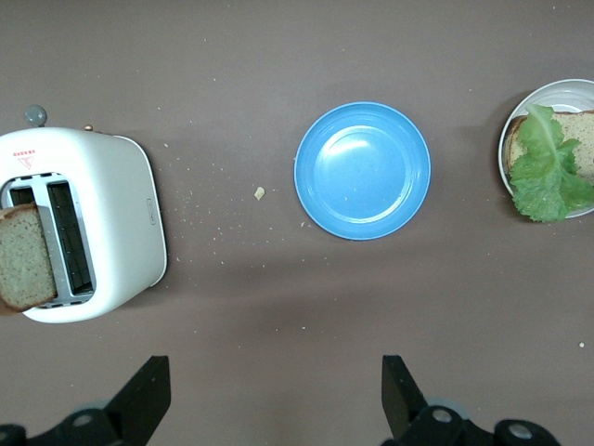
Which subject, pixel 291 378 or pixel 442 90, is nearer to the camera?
pixel 442 90

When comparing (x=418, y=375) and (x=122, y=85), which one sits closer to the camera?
(x=122, y=85)

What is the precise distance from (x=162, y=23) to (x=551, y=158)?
0.584 m

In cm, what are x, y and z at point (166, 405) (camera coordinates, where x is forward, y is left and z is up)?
(14.4, 5.4, -7.2)

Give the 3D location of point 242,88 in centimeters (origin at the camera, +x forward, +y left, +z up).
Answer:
(53.0, 8.5, 20.4)

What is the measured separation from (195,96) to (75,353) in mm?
459

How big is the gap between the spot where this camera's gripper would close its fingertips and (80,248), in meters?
0.361

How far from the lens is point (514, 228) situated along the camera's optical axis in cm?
56.1

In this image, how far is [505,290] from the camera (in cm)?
57.3

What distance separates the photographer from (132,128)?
0.537 metres

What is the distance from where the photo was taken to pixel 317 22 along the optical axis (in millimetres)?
518

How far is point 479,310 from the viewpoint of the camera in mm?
577

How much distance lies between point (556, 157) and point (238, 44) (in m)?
0.477

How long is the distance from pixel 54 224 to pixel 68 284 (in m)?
0.070

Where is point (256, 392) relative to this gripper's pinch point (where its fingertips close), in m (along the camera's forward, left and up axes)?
(0.432, 0.062, -0.213)

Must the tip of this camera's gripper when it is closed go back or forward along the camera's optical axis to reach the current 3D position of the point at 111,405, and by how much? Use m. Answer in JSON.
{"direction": "back", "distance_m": 0.048}

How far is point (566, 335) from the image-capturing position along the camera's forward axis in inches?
22.92

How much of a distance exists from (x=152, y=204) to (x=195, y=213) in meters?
0.064

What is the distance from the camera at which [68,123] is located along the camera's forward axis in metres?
0.536

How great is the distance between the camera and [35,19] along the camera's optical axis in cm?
51.7

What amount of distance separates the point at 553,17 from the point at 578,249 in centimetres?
35.1

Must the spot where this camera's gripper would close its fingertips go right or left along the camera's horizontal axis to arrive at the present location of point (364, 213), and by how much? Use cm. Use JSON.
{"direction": "right", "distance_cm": 10.8}

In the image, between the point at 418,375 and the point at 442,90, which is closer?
the point at 442,90

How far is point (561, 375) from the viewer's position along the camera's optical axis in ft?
1.939

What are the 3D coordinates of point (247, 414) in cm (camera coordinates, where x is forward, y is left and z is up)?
(60.2, 8.9, -31.6)
